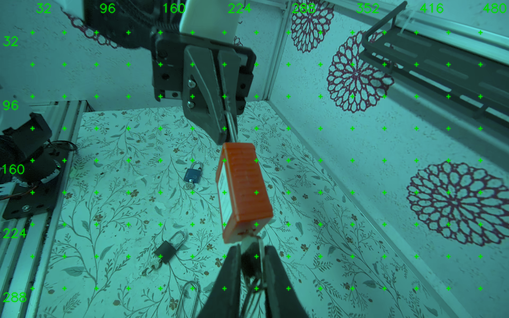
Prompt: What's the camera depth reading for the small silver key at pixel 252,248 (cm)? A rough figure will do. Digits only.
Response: 9

